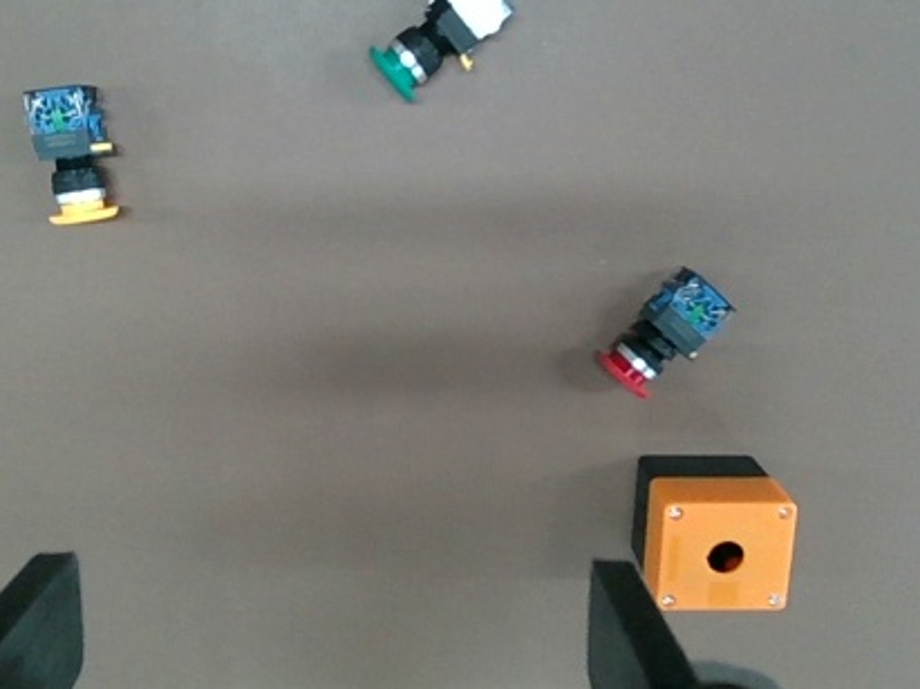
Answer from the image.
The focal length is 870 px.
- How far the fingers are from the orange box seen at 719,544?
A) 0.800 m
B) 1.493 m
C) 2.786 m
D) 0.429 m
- D
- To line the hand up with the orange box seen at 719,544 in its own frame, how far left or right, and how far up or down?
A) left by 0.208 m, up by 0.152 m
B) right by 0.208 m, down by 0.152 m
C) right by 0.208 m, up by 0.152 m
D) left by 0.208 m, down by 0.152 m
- B
